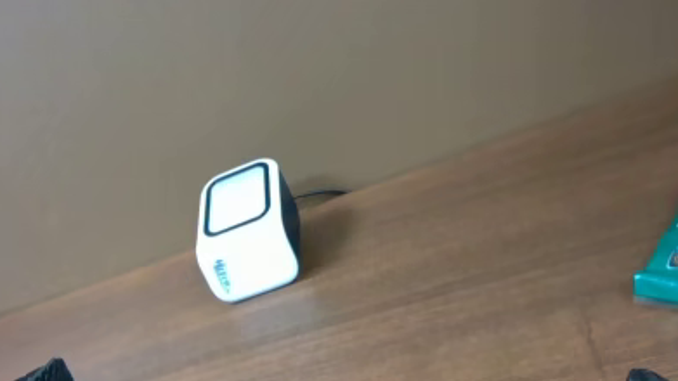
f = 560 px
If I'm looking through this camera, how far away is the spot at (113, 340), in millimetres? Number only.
572
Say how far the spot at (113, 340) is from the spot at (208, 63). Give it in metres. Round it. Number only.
0.30
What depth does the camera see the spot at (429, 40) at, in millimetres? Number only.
574
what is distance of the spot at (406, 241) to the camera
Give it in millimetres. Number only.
506
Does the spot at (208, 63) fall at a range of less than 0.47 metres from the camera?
Nope
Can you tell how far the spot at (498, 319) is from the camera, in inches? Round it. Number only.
15
